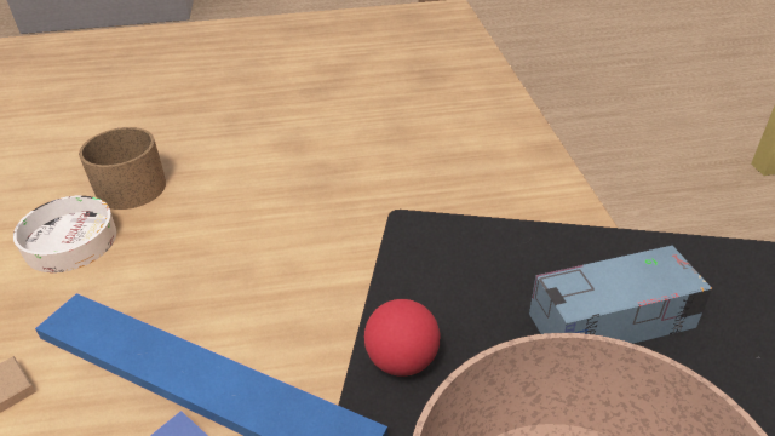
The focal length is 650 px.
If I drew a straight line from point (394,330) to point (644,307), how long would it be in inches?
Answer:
5.6
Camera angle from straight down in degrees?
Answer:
50
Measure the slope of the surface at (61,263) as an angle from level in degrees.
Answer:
88
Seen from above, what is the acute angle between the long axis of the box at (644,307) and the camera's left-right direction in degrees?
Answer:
15
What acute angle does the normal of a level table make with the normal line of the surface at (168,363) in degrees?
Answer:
0
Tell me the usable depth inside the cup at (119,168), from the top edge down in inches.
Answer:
1.3
